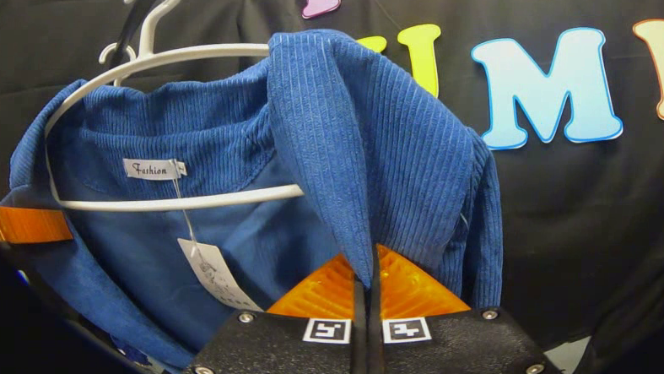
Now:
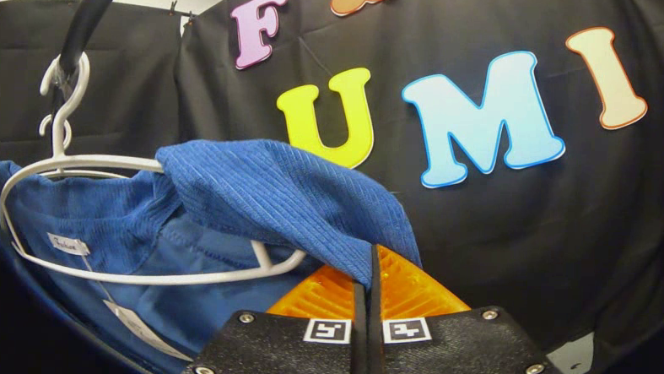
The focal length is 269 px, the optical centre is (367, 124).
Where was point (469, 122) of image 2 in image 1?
[535, 89]
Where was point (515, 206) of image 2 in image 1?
[567, 181]
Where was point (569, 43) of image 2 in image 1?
[636, 29]
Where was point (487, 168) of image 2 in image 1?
[546, 137]
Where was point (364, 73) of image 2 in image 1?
[434, 30]
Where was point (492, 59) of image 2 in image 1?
[562, 31]
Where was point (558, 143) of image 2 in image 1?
[616, 124]
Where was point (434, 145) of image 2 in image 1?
[498, 106]
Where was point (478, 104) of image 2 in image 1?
[546, 72]
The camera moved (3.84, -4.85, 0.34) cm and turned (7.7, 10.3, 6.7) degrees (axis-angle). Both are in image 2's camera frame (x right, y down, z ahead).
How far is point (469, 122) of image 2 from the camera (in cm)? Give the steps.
Same point in image 1: (535, 89)
Lens distortion: too large to triangulate
Estimated depth ≈ 60.1 cm
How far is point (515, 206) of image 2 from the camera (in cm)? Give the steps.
Same point in image 1: (567, 181)
Lens distortion: too large to triangulate
Estimated depth ≈ 53.0 cm
